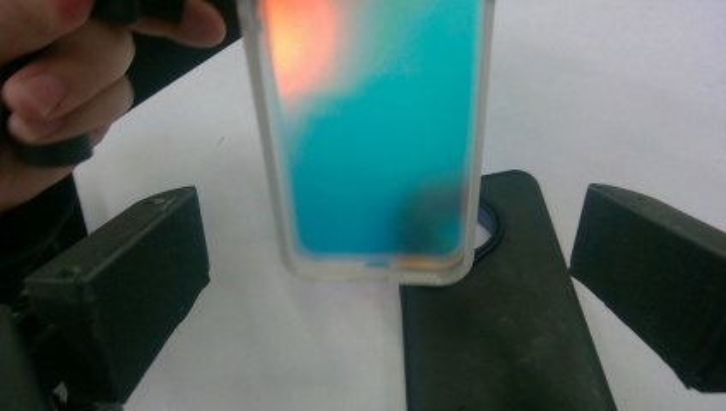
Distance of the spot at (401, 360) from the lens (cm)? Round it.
17

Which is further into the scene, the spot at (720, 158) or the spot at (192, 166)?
spot at (192, 166)

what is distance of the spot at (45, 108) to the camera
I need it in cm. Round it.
12

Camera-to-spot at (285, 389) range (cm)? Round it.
18

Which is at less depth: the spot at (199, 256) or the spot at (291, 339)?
spot at (199, 256)

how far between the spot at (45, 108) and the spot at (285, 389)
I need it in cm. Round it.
15

